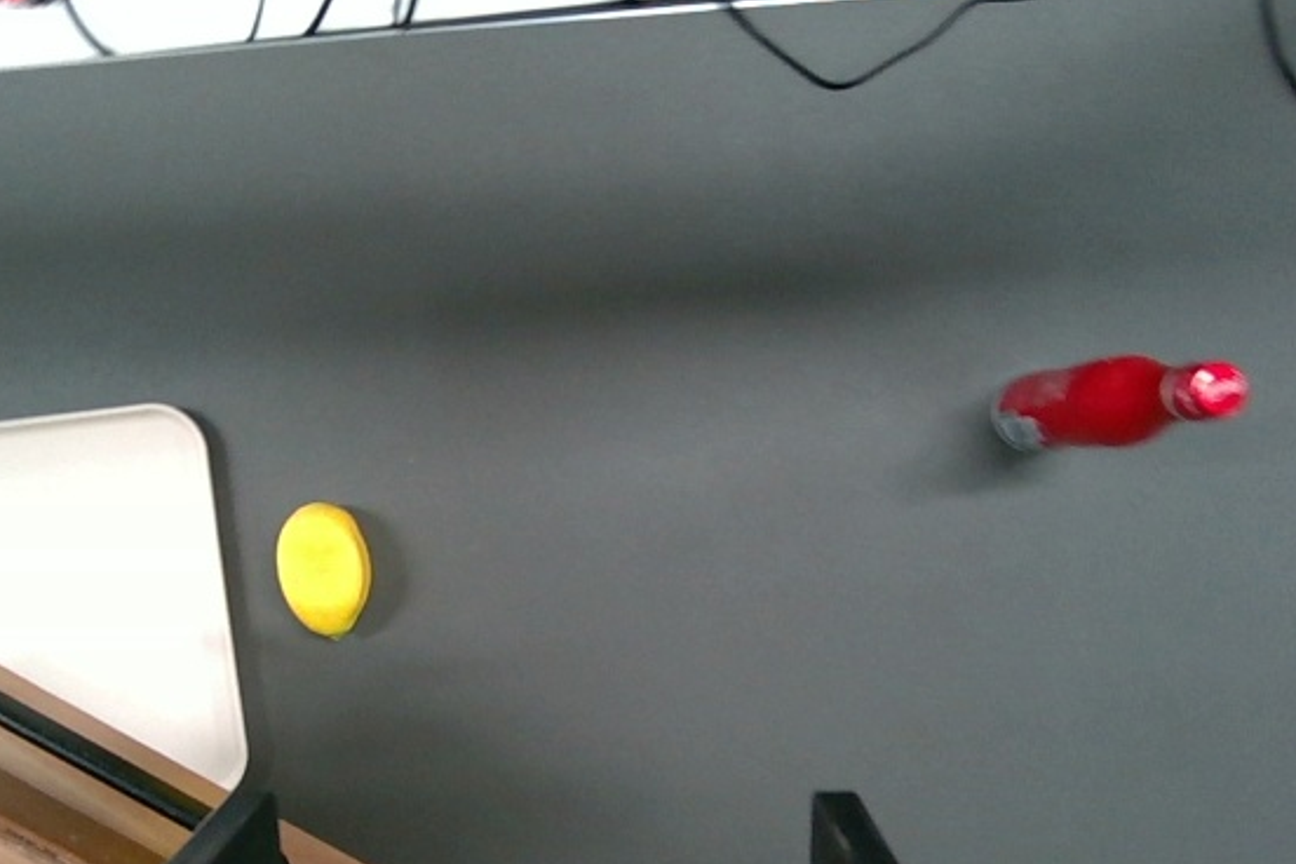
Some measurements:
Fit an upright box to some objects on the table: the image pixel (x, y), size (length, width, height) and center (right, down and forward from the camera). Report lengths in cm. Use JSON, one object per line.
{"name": "red bottle", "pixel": [1123, 400], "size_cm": [4.7, 4.6, 18.4], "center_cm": [25.9, -1.4, 54.5]}

